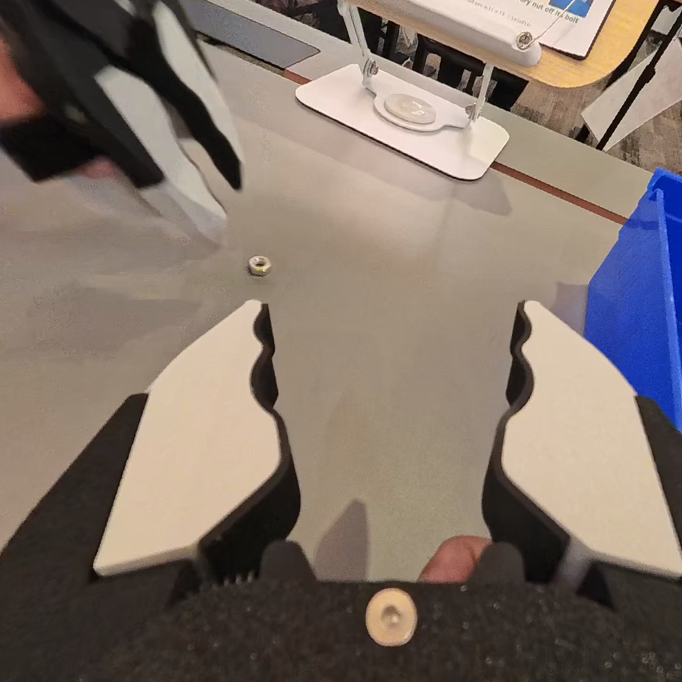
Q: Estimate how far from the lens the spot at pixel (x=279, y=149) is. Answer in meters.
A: 0.390 meters
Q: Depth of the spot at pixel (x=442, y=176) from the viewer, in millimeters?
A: 407 millimeters
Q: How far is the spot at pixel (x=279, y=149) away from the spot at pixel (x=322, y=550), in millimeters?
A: 339 millimeters
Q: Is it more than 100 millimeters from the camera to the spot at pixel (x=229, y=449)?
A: No
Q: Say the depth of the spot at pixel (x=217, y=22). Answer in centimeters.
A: 54.4 centimeters
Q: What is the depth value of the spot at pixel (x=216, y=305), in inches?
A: 10.6 inches
